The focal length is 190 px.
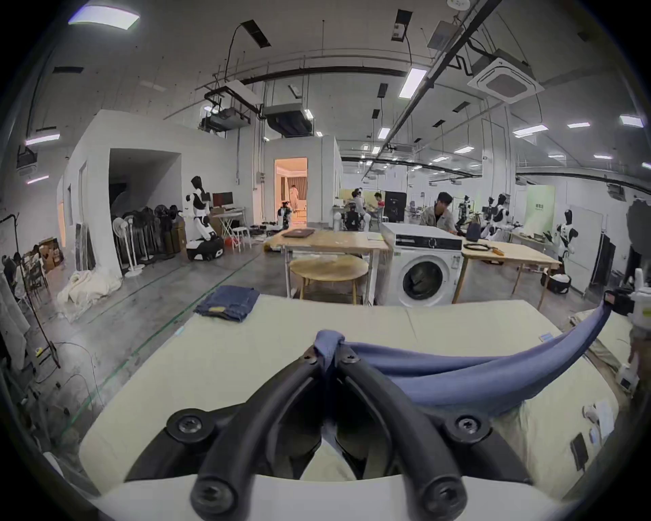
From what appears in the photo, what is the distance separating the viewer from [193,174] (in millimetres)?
3736

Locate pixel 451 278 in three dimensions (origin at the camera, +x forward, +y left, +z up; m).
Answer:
(1.364, -1.031, -0.147)

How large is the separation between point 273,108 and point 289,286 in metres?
4.750

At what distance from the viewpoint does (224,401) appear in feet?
1.281

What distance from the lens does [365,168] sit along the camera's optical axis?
723.7 cm

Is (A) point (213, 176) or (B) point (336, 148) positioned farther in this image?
(B) point (336, 148)

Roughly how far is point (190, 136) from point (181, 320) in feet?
14.676

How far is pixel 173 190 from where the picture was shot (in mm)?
3458

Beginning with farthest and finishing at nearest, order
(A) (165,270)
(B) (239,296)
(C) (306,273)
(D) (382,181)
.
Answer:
(D) (382,181)
(A) (165,270)
(C) (306,273)
(B) (239,296)

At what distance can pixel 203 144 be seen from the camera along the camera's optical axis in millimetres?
3802

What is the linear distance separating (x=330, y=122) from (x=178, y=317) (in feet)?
28.633

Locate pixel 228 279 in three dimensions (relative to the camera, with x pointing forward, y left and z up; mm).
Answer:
(2454, 1354, -258)

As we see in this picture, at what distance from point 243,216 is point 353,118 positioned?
6.267 m

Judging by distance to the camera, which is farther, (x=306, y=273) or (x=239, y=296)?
(x=306, y=273)

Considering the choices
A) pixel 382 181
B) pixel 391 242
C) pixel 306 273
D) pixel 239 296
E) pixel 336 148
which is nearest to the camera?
pixel 239 296

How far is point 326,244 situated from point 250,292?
2.301 ft

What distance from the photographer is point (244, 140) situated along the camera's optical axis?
15.796 feet

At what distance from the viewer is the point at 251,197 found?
17.681 feet

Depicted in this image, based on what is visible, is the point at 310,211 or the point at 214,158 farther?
the point at 310,211

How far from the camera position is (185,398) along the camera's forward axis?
35.8cm

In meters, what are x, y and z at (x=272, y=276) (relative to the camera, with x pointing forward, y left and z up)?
(2.605, 0.739, -0.220)

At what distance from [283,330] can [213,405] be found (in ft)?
1.327

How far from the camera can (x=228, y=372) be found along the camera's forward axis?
0.487m
